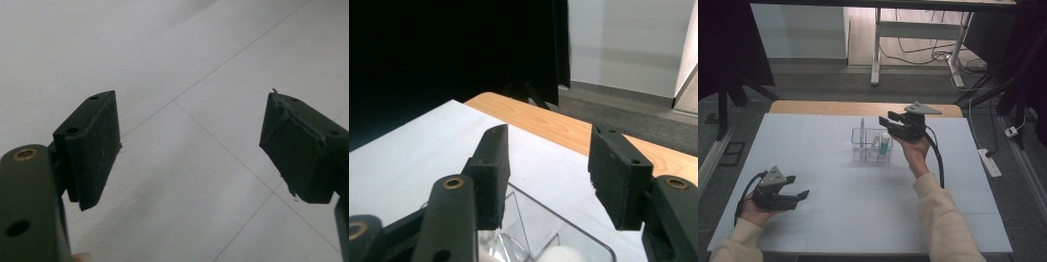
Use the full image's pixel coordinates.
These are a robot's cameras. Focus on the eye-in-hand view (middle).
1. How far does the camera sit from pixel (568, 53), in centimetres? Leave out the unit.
177.8
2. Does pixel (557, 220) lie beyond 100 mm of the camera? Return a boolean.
true
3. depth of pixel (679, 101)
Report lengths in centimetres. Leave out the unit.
151.6
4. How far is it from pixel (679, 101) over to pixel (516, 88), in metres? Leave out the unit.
1.071
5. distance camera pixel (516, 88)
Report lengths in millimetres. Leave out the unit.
1399
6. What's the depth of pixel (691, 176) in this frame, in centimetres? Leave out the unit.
30.0
